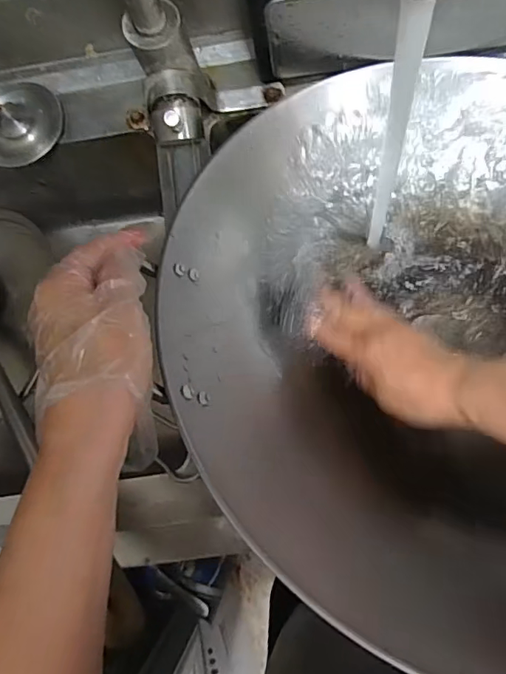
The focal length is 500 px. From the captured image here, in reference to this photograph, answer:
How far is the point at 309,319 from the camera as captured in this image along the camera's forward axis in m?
0.415

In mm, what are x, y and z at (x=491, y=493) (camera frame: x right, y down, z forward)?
(180, 117, 377)

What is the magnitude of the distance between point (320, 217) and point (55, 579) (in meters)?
0.347

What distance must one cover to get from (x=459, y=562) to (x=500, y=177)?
34.3cm

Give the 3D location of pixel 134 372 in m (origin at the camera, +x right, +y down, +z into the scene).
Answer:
(-0.058, 0.017, 0.254)

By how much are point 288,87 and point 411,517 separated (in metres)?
0.389

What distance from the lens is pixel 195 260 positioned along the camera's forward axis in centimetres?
37.0

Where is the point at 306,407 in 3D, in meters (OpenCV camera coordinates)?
(0.042, 0.054, 0.394)

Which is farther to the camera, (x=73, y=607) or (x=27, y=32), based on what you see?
(x=27, y=32)

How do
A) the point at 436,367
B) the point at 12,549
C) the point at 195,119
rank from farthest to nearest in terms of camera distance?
the point at 195,119, the point at 436,367, the point at 12,549

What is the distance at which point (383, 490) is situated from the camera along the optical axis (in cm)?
39.1

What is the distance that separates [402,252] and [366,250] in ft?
0.111

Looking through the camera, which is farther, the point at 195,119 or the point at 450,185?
the point at 450,185

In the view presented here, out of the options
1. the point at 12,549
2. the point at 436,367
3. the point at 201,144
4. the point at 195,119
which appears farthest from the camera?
the point at 201,144

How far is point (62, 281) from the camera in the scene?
0.834 ft

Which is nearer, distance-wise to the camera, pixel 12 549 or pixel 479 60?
pixel 12 549

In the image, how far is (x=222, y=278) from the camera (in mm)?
389

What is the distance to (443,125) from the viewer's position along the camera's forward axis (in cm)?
45.5

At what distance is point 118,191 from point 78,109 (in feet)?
0.442

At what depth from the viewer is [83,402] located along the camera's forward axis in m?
0.237

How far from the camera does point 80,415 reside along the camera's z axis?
0.236m

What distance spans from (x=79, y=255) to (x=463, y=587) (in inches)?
13.60

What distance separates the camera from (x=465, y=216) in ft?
1.567
